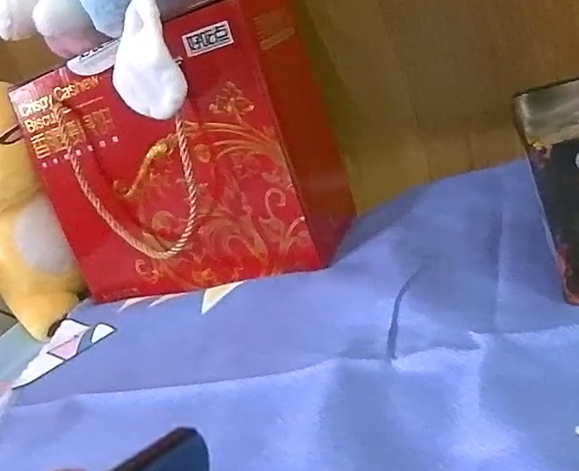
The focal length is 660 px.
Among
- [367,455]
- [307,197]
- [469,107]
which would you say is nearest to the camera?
[367,455]

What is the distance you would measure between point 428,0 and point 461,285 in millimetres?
246

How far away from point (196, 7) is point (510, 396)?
303 mm

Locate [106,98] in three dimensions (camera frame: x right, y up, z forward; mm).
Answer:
(-132, 97, 445)

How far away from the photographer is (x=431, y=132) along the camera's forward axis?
1.718 ft

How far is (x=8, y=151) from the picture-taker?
0.49 metres

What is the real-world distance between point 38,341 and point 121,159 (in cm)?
17.3

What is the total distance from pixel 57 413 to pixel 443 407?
262 millimetres

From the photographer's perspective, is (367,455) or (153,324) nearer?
(367,455)

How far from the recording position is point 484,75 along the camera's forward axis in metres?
0.49

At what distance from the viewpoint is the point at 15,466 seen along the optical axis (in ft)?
1.20

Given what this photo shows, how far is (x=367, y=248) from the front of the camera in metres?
0.44

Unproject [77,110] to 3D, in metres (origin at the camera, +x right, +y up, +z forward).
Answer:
(-0.158, 0.092, 0.458)

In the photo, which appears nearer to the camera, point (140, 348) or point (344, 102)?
point (140, 348)

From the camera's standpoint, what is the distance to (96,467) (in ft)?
1.09

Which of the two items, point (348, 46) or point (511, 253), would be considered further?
point (348, 46)

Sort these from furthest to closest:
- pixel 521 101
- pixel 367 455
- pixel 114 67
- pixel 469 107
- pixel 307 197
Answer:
pixel 469 107
pixel 307 197
pixel 114 67
pixel 521 101
pixel 367 455

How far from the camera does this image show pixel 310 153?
1.515ft

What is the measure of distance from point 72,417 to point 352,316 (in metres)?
0.19

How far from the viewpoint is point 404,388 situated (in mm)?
289

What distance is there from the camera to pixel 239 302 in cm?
43.5

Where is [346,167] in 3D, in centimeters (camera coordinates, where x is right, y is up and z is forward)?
(4.7, 5.8, 54.9)

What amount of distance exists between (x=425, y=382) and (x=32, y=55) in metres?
0.49
